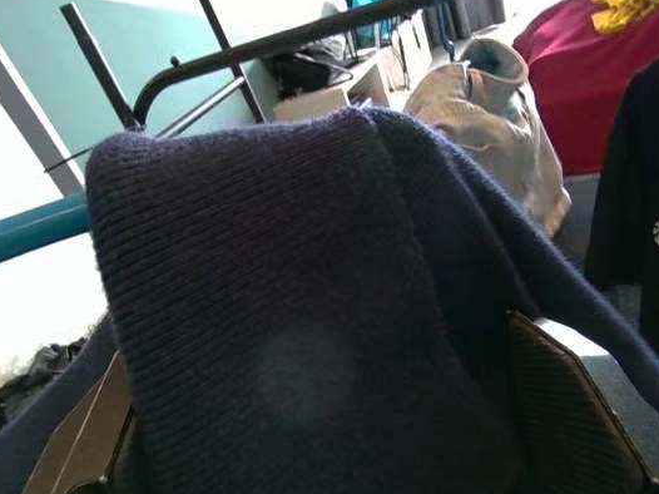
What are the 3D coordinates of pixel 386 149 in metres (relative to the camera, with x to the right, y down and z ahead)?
(0.010, -0.017, 0.090)

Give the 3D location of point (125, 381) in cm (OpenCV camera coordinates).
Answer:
(-3.1, 2.0, 7.6)

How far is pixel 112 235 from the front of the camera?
6.9 cm

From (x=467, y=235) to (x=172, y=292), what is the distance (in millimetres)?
54

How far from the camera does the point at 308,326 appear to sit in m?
0.081

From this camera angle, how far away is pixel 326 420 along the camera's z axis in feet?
0.270

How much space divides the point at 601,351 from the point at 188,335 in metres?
0.065

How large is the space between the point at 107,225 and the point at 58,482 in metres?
0.033

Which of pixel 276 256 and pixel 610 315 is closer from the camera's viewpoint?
pixel 276 256

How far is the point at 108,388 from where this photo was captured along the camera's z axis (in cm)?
7.5

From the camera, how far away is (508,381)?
9.7 cm

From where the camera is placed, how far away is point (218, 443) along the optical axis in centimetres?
7.1

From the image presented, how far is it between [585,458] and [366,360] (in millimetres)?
36

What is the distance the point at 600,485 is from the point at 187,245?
2.68 inches

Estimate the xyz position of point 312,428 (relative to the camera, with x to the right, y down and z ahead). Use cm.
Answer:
(-0.3, 2.9, 8.1)

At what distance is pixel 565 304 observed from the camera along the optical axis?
104mm

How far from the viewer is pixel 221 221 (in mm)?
75

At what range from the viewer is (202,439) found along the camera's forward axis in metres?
0.071

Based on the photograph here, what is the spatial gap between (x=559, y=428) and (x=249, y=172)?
2.52 inches
